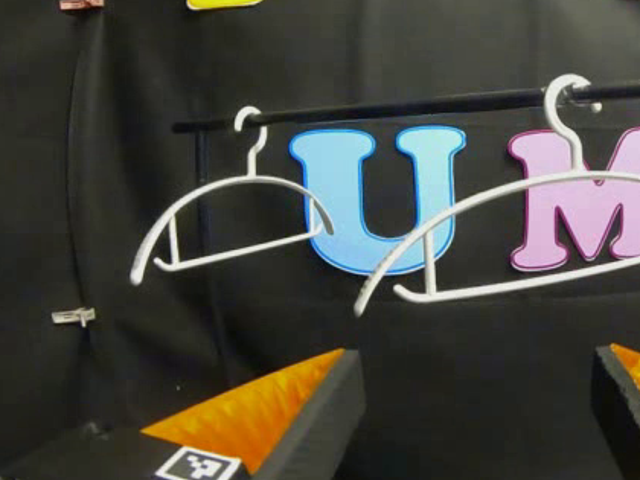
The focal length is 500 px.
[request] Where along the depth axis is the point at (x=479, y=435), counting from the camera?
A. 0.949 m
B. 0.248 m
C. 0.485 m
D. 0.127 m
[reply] A
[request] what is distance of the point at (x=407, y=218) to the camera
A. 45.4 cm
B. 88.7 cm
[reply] B
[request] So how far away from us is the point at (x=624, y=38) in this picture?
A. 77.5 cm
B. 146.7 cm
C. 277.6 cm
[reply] A
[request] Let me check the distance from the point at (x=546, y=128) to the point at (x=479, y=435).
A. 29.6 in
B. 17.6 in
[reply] A
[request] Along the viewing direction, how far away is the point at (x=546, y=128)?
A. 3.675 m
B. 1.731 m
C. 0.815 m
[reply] C
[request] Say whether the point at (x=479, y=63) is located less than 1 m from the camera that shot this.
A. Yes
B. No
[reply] A
